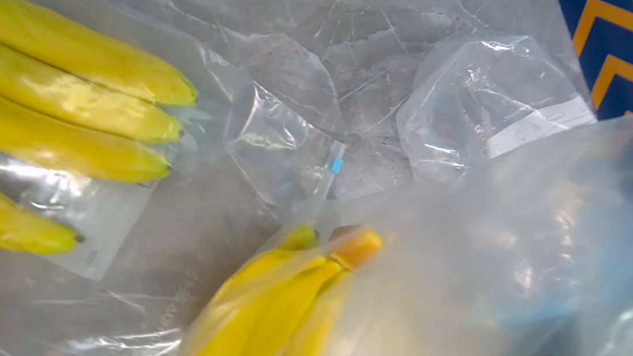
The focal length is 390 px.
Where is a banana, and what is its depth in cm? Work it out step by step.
Pixel: (26, 81)
Opposite edges: (20, 104), (39, 62)
Size in pixels = √((39 − 20)² + (104 − 62)²) = 46 px
Actual size ≈ 3.1 cm
Depth = focal length × actual size / size in pixels = 390 × 3.1 / 46 = 26.3 cm
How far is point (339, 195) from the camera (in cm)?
38.8
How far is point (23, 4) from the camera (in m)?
0.265
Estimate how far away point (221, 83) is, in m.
0.348
